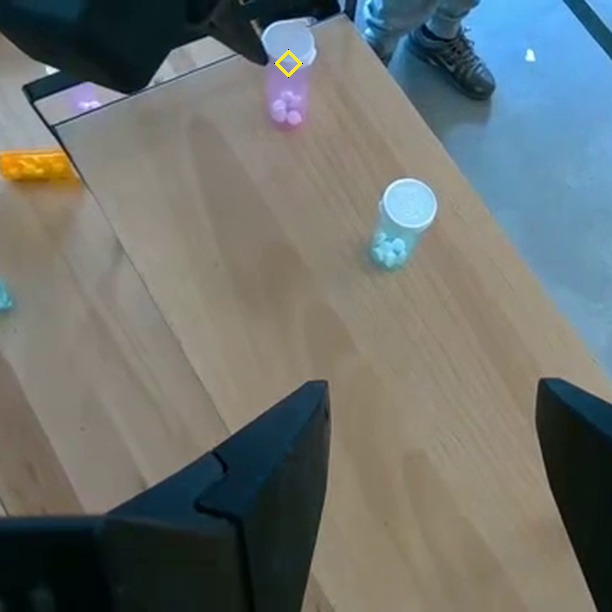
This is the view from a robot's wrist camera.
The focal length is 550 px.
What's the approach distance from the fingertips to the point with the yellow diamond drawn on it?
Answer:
About 21.7 centimetres.
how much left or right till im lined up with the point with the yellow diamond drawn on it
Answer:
Left 6.5 centimetres.
